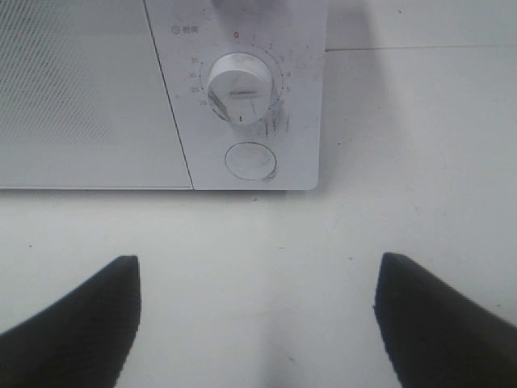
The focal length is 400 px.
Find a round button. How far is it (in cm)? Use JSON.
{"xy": [250, 161], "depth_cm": 27.7}
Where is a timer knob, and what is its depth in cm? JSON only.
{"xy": [239, 88], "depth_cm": 21.8}
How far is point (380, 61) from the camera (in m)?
0.46
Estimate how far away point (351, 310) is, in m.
0.24
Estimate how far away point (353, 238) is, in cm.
28.1
